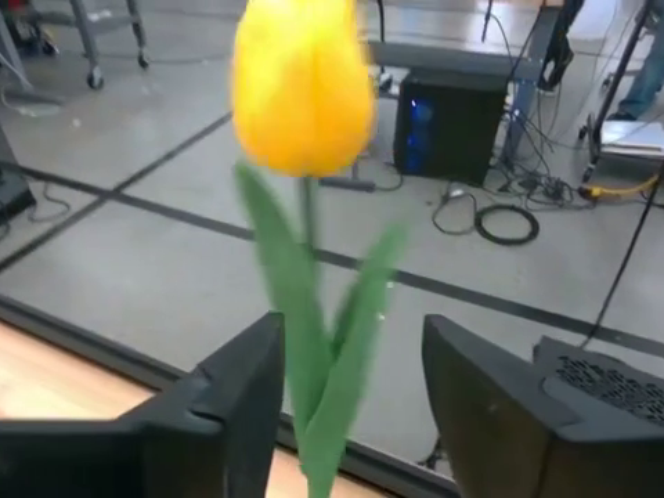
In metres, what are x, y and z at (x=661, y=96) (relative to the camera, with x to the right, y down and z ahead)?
(2.245, -1.042, 3.105)

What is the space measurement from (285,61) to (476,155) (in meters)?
2.329

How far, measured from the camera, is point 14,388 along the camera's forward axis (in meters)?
0.361

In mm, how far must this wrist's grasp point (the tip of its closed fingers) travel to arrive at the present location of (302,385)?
39

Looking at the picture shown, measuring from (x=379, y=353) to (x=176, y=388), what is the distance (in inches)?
57.55

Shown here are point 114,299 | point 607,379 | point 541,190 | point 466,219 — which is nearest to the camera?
point 607,379

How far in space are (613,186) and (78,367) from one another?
263.2 cm

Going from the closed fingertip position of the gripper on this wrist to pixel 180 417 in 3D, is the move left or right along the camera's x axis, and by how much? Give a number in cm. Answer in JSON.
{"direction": "left", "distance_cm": 2.6}

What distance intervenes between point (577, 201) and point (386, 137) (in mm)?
1070

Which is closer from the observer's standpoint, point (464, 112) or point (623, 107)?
point (464, 112)

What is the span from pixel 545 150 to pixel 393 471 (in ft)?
9.136

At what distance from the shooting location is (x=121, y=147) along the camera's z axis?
253.9 cm

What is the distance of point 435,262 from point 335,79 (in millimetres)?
1813

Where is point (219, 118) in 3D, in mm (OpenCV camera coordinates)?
(-734, -847, 2863)

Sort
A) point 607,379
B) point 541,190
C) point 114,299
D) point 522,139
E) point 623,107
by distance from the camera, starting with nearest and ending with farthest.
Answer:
point 607,379 < point 114,299 < point 541,190 < point 522,139 < point 623,107

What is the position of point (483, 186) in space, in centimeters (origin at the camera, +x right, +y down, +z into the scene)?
(78.5, -32.7, 235.0)

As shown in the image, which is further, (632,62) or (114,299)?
(632,62)

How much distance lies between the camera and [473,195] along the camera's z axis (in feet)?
7.463

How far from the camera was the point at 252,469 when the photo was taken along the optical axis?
0.072 metres

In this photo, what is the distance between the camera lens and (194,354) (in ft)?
4.646

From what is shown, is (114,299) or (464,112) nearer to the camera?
(114,299)

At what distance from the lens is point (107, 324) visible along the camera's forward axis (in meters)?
1.502

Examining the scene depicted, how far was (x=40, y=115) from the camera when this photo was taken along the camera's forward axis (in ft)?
9.476

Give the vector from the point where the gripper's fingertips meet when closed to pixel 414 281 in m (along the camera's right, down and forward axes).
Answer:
(0.313, 0.108, 1.651)

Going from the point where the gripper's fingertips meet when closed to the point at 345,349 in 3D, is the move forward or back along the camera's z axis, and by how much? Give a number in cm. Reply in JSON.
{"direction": "forward", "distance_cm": 2.7}

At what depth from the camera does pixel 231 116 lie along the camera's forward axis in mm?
2885

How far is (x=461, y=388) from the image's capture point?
0.275 feet
